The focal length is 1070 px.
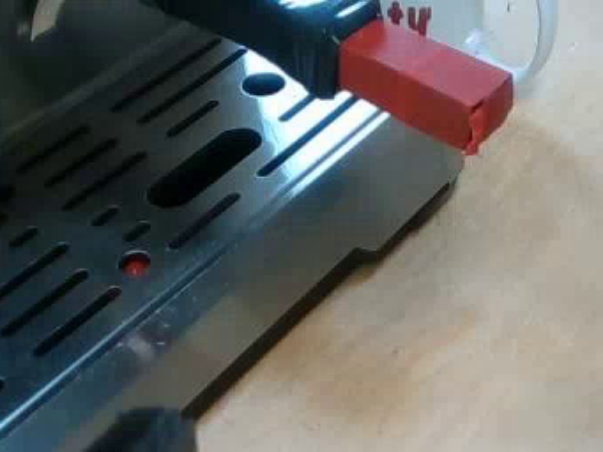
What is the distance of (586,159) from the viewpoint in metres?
0.498

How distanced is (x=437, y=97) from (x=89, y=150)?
0.649 ft

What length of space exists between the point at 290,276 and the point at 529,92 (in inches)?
8.14

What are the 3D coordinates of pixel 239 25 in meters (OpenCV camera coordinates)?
(-0.018, -0.059, 0.318)

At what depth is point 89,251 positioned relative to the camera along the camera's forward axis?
0.388 metres

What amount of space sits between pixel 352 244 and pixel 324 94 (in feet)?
0.430

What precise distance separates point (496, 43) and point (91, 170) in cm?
25.6

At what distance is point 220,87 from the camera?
461 mm

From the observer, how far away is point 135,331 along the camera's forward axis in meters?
0.359

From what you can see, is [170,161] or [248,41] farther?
[170,161]

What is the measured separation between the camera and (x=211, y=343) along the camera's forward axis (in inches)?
14.76

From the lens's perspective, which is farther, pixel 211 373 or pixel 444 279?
pixel 444 279

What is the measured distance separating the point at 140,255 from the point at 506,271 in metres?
0.155

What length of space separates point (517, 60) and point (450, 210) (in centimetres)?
13.2

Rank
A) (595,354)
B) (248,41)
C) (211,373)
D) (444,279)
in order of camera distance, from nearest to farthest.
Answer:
(248,41), (211,373), (595,354), (444,279)

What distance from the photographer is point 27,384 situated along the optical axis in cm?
34.3

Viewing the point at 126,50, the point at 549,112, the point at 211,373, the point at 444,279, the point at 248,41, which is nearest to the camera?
the point at 248,41

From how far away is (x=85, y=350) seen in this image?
1.156 feet

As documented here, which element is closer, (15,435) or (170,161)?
(15,435)

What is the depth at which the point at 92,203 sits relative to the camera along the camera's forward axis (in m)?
0.408

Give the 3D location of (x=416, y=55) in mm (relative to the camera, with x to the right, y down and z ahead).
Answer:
(30, -45, 284)

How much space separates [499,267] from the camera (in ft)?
1.467

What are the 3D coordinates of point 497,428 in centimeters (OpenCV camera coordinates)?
(7.1, 7.4, 38.4)
